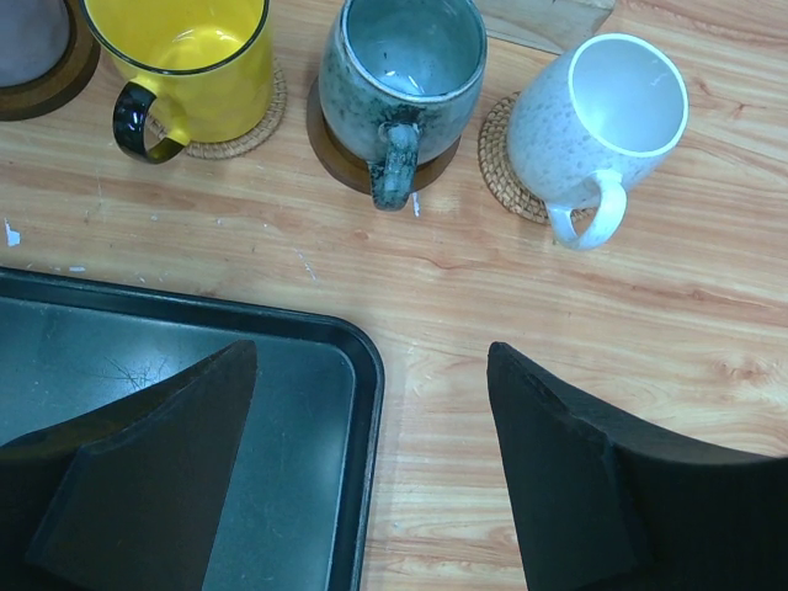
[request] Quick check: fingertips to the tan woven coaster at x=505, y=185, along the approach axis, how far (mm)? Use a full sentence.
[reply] The tan woven coaster at x=505, y=185 lies ahead of the gripper tips, along the gripper axis, by 201 mm.
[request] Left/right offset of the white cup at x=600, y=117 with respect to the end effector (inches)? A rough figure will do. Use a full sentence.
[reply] The lateral offset of the white cup at x=600, y=117 from the gripper fingertips is 6 in to the right.
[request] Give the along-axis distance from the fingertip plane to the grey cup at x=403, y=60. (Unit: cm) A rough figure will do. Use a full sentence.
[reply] The grey cup at x=403, y=60 lies ahead of the gripper tips, along the gripper axis, by 25 cm.
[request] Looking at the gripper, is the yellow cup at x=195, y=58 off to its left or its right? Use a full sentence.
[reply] With the gripper as reference, the yellow cup at x=195, y=58 sits to the left.
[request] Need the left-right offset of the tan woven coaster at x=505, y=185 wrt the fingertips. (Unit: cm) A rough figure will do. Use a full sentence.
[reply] Centering the tool tip on the tan woven coaster at x=505, y=185 calls for a sideways translation of 9 cm to the right.
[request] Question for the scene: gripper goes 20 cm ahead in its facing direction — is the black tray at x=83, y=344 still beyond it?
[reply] nope
